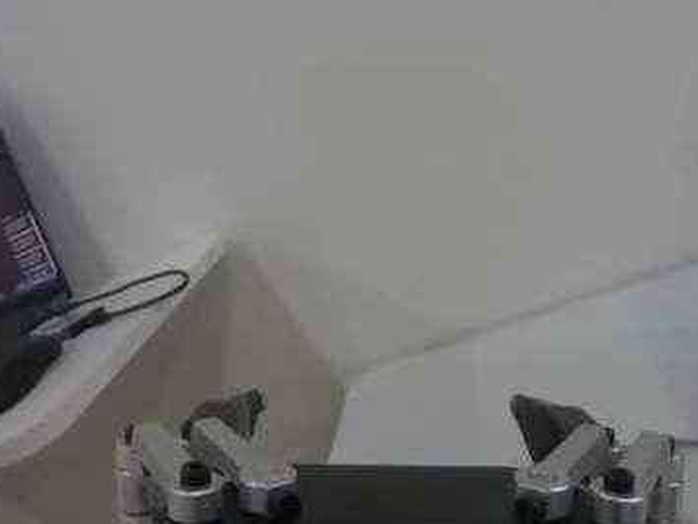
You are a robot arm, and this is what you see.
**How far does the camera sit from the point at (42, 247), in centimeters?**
70.8 cm

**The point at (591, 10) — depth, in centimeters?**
57.2 cm

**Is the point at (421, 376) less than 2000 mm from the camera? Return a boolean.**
true

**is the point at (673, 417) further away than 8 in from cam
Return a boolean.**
true

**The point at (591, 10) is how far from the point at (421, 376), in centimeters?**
38.8 cm

